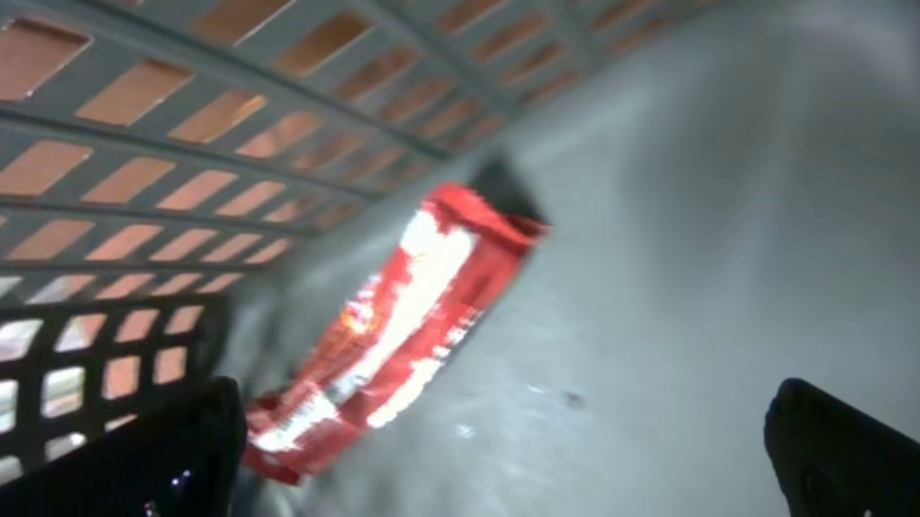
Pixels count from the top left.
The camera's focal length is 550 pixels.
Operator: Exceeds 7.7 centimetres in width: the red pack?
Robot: No
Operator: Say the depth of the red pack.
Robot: 23.0 centimetres
